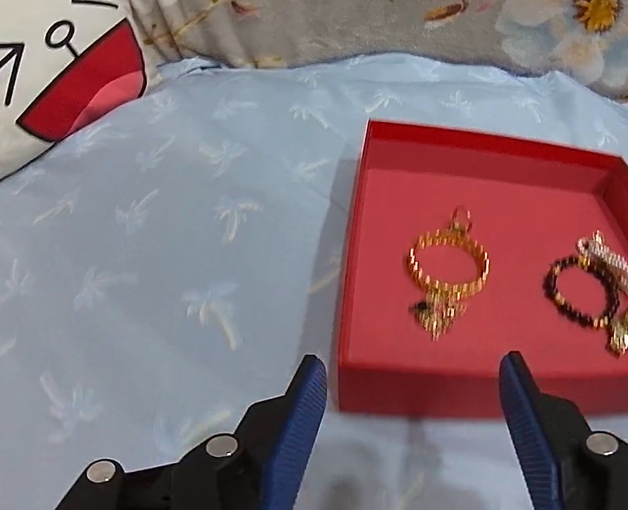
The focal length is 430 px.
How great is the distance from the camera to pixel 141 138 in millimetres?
420

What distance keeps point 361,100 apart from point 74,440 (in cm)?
41.4

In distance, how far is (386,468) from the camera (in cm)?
18.7

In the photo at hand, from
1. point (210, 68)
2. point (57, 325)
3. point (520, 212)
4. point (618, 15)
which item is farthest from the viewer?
point (210, 68)

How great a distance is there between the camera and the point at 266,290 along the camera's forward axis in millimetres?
276

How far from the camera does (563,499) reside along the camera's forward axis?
0.06 metres

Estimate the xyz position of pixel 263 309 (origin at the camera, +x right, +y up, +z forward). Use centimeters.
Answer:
(-3.2, -3.3, 26.4)

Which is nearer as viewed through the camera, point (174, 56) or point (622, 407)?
point (622, 407)

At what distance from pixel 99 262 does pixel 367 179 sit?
9.03 inches

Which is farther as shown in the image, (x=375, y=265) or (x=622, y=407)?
(x=375, y=265)

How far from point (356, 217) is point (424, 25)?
370 millimetres

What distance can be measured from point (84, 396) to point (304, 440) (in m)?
0.18

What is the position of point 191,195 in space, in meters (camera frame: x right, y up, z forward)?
(-0.104, 0.049, 0.353)

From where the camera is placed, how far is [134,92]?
1.551 ft

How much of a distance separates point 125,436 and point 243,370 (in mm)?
77

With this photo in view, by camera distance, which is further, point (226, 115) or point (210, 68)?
point (210, 68)

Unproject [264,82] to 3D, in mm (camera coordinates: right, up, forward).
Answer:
(-66, 203, 486)

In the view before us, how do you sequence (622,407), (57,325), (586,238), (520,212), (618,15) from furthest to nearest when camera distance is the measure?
1. (618,15)
2. (520,212)
3. (586,238)
4. (57,325)
5. (622,407)

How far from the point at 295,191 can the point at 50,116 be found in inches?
11.90

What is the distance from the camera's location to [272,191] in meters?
0.35

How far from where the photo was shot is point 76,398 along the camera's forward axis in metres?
0.21

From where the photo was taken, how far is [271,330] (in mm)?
253

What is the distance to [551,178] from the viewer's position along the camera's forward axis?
1.151 ft
